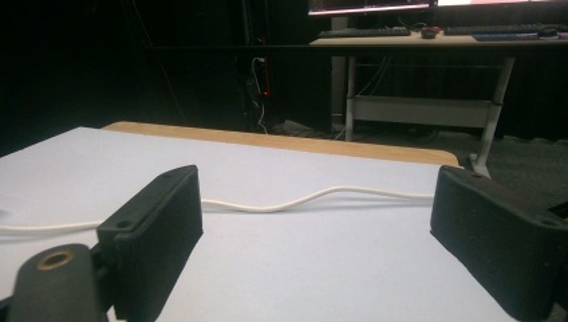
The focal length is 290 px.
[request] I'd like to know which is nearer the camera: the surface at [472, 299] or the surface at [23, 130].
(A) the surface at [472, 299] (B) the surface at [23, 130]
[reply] A
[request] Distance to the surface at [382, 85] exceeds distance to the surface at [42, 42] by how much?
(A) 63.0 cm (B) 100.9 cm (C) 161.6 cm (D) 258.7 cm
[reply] B
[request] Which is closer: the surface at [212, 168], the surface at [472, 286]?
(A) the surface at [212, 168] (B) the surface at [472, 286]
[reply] B
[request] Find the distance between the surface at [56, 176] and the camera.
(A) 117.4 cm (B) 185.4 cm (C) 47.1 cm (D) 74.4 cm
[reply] C
